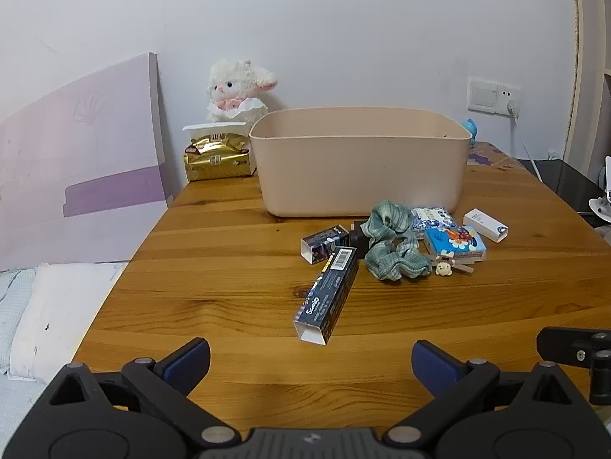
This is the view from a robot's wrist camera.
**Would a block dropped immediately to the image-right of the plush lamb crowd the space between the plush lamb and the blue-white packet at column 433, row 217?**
yes

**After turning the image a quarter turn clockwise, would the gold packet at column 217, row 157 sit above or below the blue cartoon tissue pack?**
above

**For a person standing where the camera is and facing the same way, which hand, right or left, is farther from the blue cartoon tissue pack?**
left

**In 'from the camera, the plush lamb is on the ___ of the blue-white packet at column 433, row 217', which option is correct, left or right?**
left

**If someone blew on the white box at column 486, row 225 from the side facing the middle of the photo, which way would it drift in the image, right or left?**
right

